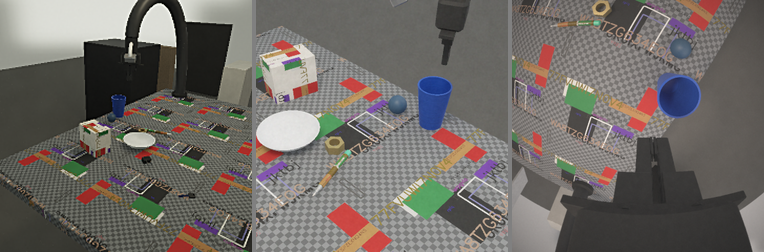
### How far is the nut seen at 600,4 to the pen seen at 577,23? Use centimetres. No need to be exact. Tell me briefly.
Roughly 6 cm.

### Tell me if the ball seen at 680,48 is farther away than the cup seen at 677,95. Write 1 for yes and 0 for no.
0

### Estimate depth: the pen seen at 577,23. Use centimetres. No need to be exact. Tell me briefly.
Estimated at 19 cm.

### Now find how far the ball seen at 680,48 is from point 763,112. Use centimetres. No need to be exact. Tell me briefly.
Around 162 cm.

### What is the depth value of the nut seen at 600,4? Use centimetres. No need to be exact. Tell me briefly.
17 cm or so.

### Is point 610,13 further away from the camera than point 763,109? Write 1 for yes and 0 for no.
0

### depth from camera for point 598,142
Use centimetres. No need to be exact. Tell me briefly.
35 cm or so.

